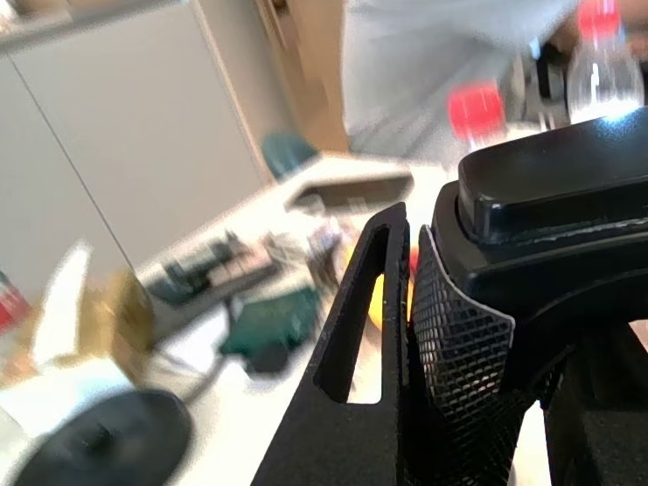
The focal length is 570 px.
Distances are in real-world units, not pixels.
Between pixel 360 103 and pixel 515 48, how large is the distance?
0.274 meters

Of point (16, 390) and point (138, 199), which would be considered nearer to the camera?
point (16, 390)

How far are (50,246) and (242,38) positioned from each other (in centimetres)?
101.1

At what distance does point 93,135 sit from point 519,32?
1.349m

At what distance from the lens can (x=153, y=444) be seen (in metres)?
0.451

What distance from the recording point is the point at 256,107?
2251 mm

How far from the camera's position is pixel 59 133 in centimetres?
170.1

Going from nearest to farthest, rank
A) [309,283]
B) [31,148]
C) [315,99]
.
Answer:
[309,283], [31,148], [315,99]

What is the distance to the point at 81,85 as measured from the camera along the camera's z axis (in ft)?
5.666

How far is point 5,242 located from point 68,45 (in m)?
0.563

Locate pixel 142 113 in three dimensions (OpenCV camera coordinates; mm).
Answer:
(-539, -395, 1854)

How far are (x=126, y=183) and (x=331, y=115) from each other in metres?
0.861

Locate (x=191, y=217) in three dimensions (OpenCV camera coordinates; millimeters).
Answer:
(-429, -85, 2001)

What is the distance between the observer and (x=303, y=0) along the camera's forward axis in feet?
7.224

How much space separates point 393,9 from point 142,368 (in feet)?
2.016

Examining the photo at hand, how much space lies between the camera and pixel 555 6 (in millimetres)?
744

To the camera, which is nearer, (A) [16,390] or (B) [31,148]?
(A) [16,390]

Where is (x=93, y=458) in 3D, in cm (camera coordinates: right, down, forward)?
(-17.1, 16.3, 45.5)

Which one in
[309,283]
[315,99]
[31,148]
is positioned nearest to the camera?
[309,283]

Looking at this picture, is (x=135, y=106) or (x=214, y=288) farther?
(x=135, y=106)

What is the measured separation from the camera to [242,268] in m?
0.657

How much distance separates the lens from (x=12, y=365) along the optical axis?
0.521 m

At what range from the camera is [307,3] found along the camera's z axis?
7.219 feet
